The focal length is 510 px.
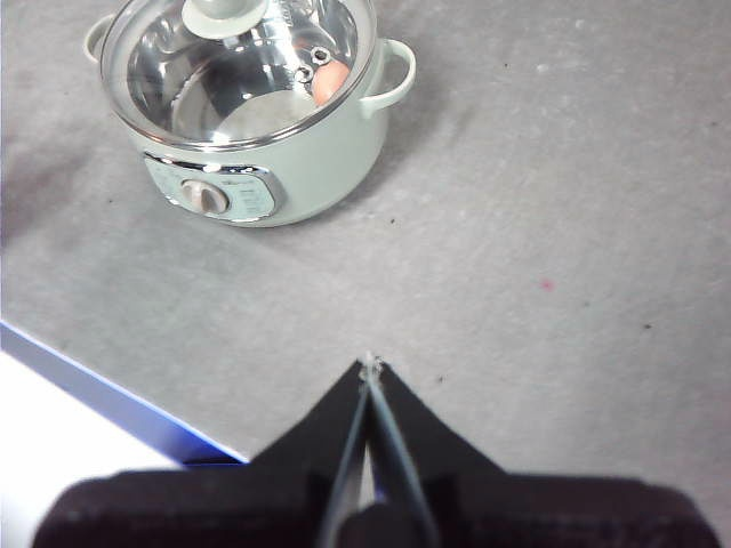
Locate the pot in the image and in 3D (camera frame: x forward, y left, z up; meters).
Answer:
(259, 160), at (0.404, 0.090, 0.088)

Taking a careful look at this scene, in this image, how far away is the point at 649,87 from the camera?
555mm

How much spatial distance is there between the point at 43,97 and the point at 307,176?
1.302 ft

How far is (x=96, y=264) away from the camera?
51.1cm

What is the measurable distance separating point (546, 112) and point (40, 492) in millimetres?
590

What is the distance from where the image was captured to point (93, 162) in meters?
0.564

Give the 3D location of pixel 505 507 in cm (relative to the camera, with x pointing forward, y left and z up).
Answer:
(5.4, -1.4, -2.5)

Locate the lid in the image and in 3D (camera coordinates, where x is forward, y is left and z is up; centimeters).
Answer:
(246, 67), at (53.3, 13.2, 21.1)

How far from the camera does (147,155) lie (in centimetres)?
43.0

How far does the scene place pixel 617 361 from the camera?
436 mm

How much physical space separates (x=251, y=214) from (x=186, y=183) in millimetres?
58

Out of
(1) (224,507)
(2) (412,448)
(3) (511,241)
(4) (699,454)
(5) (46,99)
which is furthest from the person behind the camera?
(5) (46,99)

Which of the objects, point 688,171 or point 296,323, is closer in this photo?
point 296,323

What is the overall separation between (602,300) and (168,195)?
40.0 cm

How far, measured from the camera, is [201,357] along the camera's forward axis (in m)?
0.463

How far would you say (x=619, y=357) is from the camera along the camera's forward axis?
1.436ft

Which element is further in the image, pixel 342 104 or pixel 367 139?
pixel 367 139

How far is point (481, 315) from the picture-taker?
46.2 centimetres

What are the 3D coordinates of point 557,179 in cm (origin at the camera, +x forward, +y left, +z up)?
(51.5, -18.3, 9.3)
